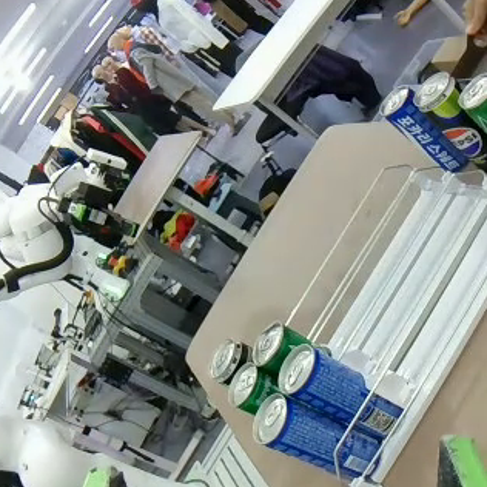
Need to know the nearer one: the blue can seen at column 315, row 379 or the can rack.
blue can
Would you say the blue can seen at column 315, row 379 is wider than 3 centimeters?
Yes
Find the real distance, not the image one, between the can rack seen at column 438, row 261 and the green can seen at column 253, row 387. I need it in cm. No need to be exact. Just the number.
27
